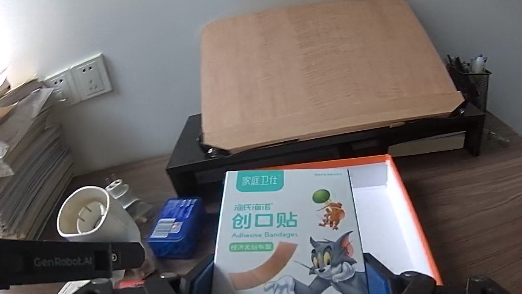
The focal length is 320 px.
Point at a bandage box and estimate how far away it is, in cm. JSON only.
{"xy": [289, 278], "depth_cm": 12.2}
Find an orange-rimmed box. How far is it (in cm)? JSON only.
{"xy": [392, 236], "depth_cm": 35.8}
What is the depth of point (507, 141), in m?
0.478
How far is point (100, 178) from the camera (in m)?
0.618
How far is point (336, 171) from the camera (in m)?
0.161
